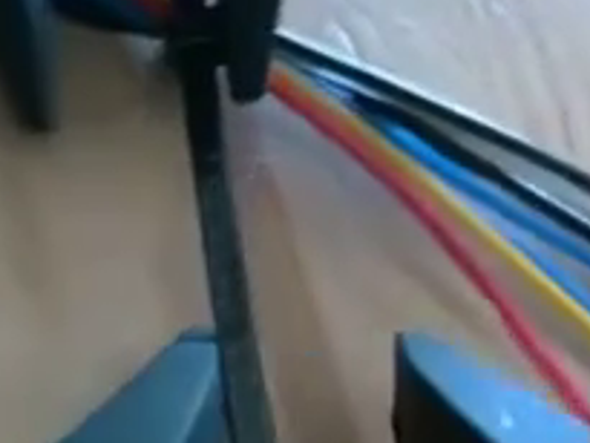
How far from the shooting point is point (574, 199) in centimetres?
14.2

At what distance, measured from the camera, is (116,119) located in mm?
123

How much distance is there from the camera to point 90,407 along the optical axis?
10.4 centimetres

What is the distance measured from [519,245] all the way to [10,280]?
7.0 centimetres

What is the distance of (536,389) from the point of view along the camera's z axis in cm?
12.5

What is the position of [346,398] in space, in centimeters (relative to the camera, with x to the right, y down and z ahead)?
(0.6, 2.2, 11.5)

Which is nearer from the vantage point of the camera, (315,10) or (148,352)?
(148,352)

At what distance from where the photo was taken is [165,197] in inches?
4.73

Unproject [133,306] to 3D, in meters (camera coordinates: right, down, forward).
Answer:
(-0.019, 0.010, 0.111)

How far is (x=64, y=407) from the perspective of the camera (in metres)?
0.10

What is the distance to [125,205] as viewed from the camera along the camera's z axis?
0.12 m

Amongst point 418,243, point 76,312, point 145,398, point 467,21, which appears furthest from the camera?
point 467,21

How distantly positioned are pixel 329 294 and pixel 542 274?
0.03 m

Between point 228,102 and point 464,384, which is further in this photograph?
point 228,102

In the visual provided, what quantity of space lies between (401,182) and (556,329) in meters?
0.03

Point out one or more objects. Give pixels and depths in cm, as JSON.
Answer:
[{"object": "black ziptie", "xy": [223, 248], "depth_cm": 11.9}]

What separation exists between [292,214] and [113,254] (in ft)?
0.08

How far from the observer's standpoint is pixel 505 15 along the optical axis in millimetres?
158
